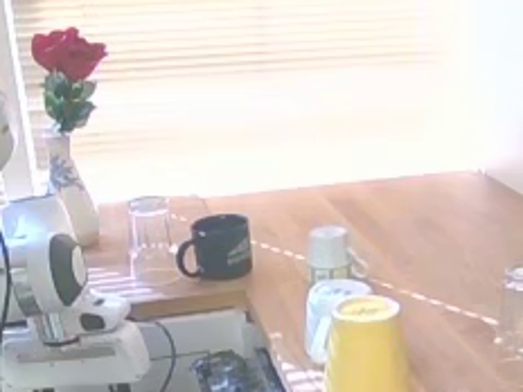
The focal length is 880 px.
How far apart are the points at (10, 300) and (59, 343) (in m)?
0.143
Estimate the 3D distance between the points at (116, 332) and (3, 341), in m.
0.165
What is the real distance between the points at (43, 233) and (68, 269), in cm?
5.6
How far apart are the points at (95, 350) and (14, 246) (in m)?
0.193
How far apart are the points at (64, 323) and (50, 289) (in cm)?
11.3
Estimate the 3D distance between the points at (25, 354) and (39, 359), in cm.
1.9
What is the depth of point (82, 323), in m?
1.103
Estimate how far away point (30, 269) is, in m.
0.988
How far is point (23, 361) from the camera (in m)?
1.164
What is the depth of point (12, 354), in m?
1.162
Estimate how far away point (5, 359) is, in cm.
116.6
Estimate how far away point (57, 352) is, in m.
1.149
